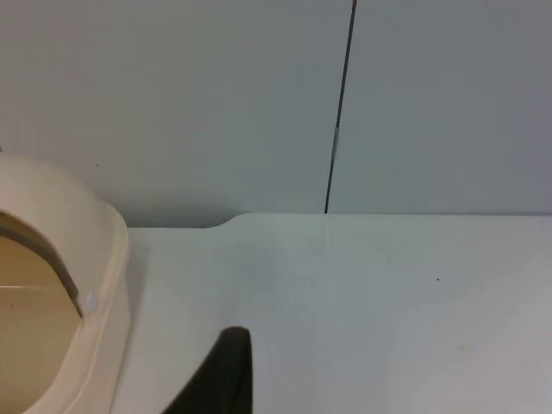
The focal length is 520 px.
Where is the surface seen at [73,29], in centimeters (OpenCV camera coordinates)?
(-19.1, -18.3, 50.5)

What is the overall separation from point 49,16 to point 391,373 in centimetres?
48.1

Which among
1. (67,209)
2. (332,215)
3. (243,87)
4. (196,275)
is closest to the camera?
(67,209)

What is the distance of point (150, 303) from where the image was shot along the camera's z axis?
598 mm

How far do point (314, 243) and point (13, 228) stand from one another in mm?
381

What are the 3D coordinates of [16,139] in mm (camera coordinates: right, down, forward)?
(-296, -95, 608)

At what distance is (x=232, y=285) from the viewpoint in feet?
2.029

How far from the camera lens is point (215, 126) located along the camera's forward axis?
593 millimetres

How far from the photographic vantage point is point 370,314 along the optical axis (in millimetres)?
593

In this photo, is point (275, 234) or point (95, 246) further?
point (275, 234)

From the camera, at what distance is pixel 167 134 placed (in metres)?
0.602

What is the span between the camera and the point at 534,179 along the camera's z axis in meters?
0.665

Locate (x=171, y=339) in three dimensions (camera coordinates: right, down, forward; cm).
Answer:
(-11.1, 12.6, 56.5)

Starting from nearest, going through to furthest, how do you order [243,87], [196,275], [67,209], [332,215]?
[67,209] → [243,87] → [196,275] → [332,215]

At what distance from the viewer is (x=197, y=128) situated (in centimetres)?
59.6

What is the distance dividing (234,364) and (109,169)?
58.7 centimetres

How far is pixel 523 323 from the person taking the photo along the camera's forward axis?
0.589 m

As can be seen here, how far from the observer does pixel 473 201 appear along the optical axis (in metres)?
0.692

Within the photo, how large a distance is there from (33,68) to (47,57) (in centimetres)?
2.3

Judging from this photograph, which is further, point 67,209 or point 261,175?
point 261,175

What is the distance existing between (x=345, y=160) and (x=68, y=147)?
1.067 feet

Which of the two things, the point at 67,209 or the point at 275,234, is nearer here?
the point at 67,209

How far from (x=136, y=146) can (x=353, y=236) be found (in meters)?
0.291
